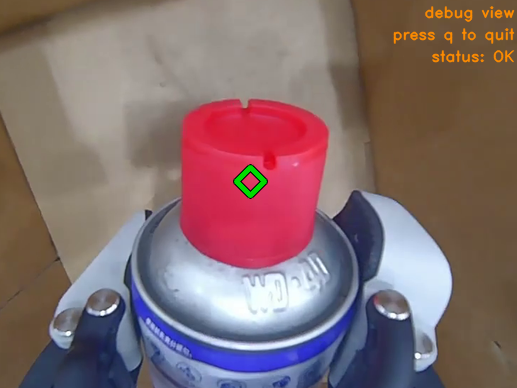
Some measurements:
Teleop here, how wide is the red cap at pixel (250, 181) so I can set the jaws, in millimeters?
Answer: 30 millimeters
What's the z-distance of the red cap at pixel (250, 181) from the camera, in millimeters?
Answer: 64 millimeters
